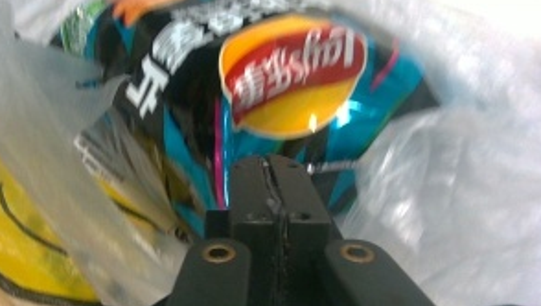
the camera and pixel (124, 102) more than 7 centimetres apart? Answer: yes
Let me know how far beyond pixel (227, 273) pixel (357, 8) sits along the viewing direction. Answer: 23.2 centimetres
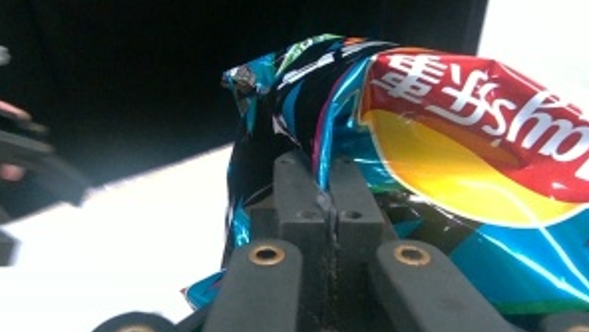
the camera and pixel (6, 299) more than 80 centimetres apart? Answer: no
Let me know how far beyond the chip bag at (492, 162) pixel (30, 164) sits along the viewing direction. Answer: 18.7 centimetres
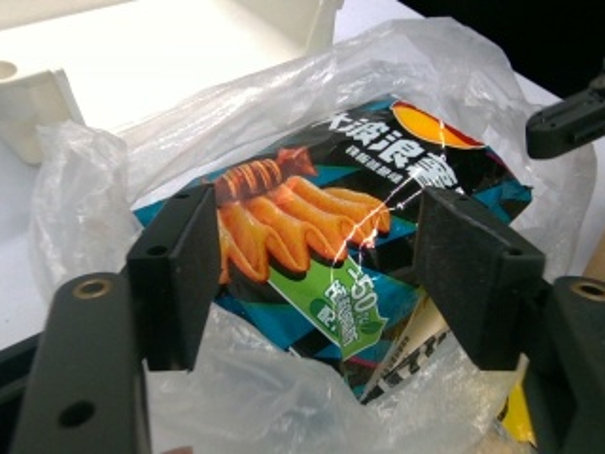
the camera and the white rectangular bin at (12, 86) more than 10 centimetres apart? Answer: yes
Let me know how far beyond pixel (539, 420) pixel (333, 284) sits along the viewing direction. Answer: 10.5 centimetres
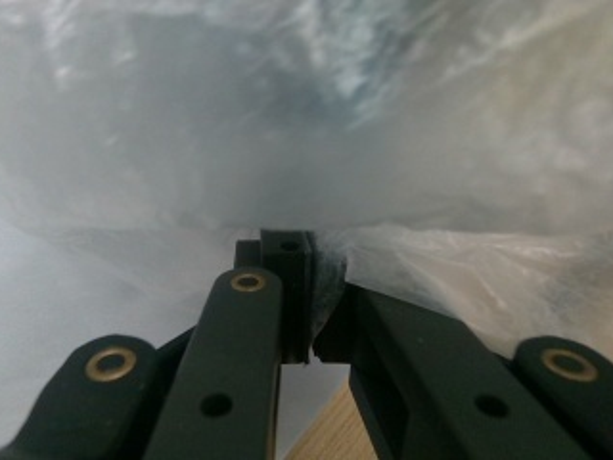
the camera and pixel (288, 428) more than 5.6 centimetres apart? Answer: yes
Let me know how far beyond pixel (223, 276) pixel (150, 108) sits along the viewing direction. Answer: 2.2 centimetres
